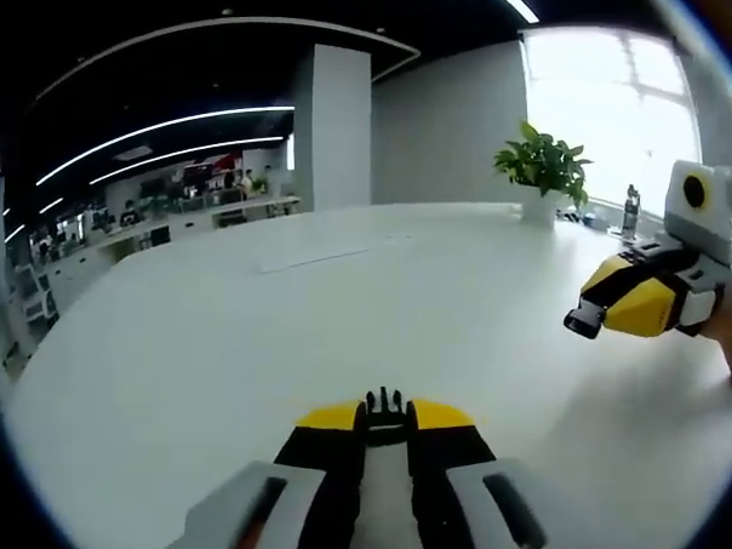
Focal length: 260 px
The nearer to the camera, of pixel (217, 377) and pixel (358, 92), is pixel (217, 377).
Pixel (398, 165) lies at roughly 3.2 meters from the camera.
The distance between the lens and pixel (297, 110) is 2.6 meters.
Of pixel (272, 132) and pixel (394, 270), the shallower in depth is pixel (394, 270).
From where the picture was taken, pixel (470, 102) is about 2.1 meters away.
